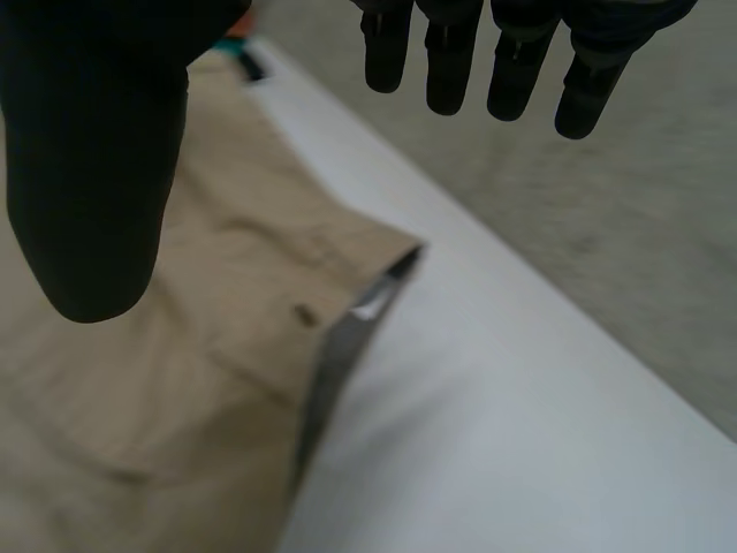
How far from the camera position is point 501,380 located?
384mm

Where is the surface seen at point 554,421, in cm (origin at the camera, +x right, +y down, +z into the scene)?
(16.0, 12.5, 37.9)

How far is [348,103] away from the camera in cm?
82.2

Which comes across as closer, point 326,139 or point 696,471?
point 696,471

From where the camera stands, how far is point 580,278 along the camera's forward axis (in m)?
0.62

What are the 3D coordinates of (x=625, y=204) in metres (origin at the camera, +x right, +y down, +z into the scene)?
(0.330, -0.086, 0.568)

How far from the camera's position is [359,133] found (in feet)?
2.43

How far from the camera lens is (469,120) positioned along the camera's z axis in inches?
26.86

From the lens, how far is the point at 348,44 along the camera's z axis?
80.0cm

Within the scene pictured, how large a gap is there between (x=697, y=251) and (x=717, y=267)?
0.03 m

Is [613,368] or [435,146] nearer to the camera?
[613,368]

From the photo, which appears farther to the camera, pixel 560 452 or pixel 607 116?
pixel 607 116

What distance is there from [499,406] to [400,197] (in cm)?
33.9

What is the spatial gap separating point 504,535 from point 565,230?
45.3 centimetres

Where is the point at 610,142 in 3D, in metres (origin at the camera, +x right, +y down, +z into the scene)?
(0.310, -0.164, 0.567)

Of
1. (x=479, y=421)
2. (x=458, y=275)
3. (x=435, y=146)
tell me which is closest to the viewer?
(x=479, y=421)

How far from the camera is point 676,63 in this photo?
1.680 feet

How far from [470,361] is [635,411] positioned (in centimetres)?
22.0

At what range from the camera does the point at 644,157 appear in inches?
21.56

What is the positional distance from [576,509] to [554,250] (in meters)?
0.39

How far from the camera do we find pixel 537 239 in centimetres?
64.8

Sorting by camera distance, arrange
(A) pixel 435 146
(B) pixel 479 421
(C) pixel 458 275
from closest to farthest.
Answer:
(B) pixel 479 421 < (C) pixel 458 275 < (A) pixel 435 146

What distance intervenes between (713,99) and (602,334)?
297 millimetres
